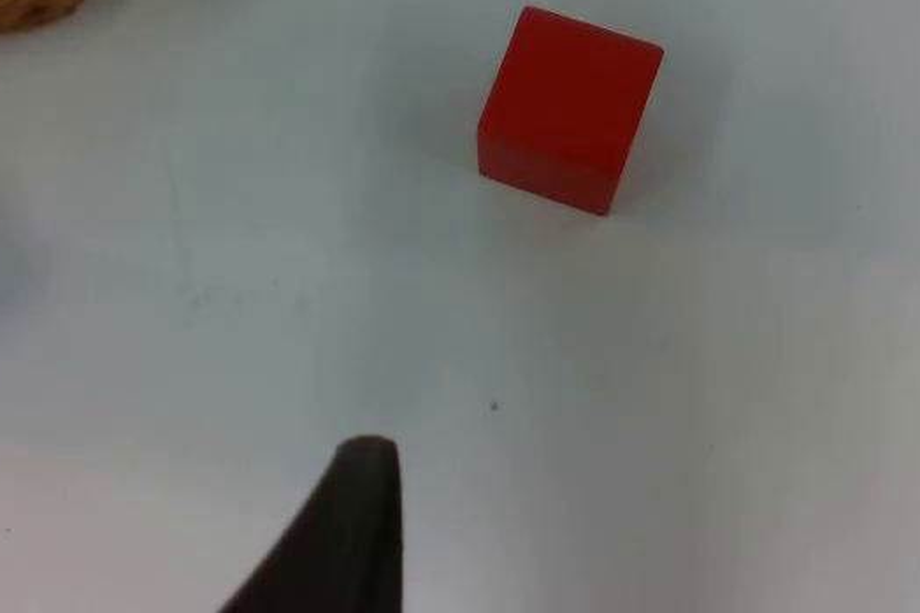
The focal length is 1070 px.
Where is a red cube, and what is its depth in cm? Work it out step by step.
Location: (573, 86)
Edge pixels: (535, 192), (593, 26)
Size in the image = sqrt((593 - 535)^2 + (192 - 26)^2) = 176 px
Actual size ≈ 6.1 cm
Depth = focal length * actual size / size in the image = 1070 * 6.1 / 176 = 37.1 cm
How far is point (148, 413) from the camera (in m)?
0.369
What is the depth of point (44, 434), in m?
0.368
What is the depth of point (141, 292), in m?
0.381
